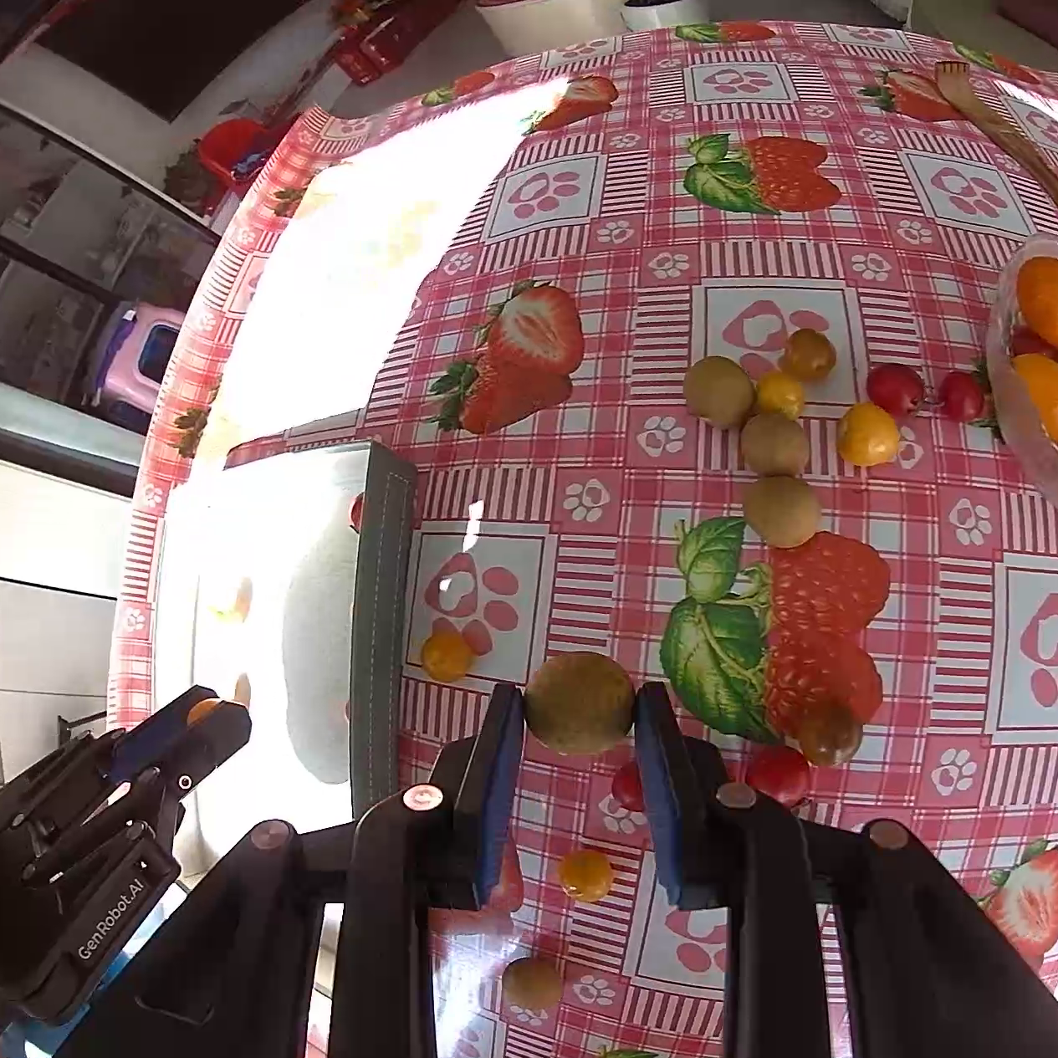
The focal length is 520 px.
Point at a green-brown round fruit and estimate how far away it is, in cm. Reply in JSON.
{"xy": [581, 696], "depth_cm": 11.5}
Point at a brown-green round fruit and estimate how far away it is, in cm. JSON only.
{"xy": [772, 439], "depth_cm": 16.7}
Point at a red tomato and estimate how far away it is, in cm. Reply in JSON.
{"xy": [781, 772], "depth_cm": 15.1}
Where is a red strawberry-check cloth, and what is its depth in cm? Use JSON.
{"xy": [725, 186], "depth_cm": 20.8}
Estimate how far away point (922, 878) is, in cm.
5.1
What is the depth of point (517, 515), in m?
0.218
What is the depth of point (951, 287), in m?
0.162
